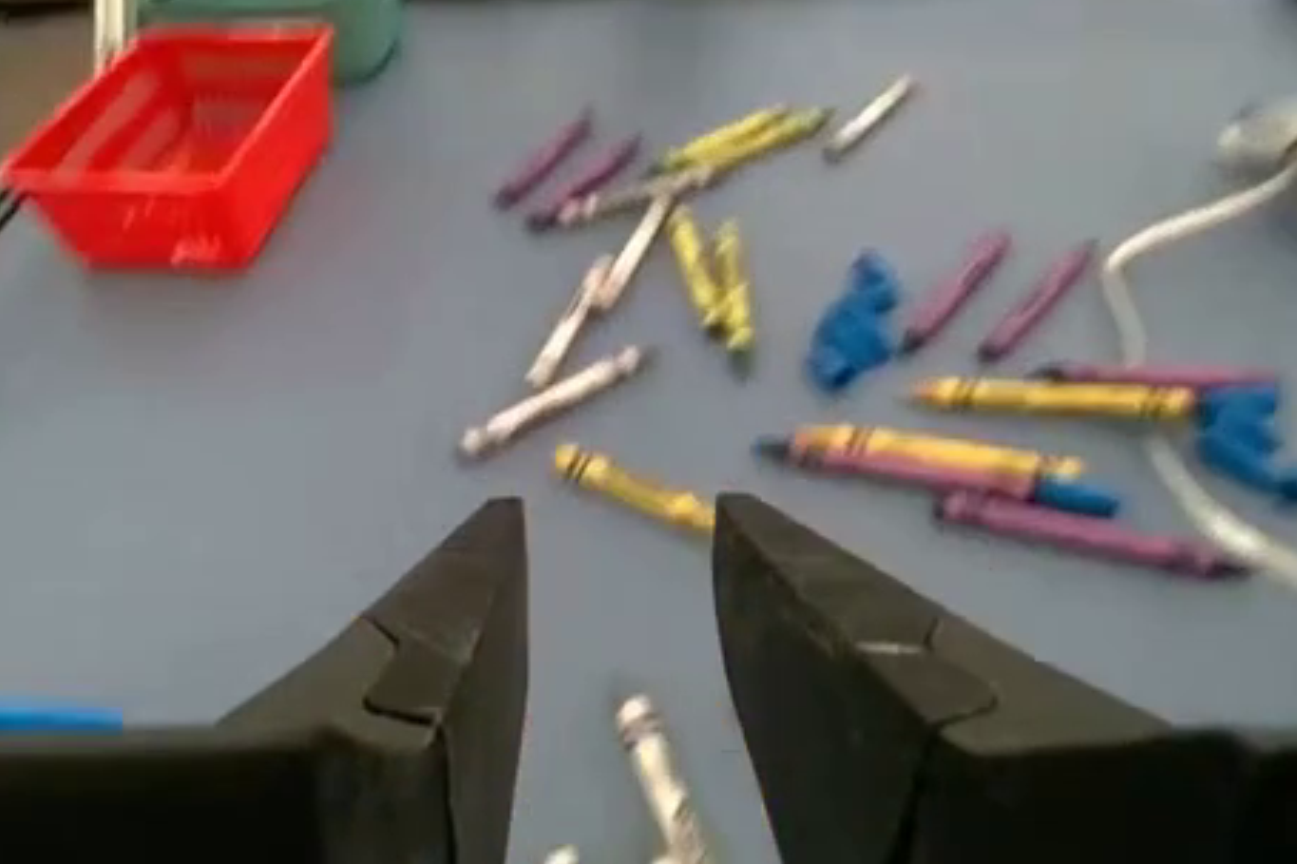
If you push the orange basket at (x=206, y=138) toward the centre of the photo, on which side of it are you, right or left? -> left
Suppose you trimmed away the right half of the picture. Would most of the orange basket at (x=206, y=138) remain? -> yes
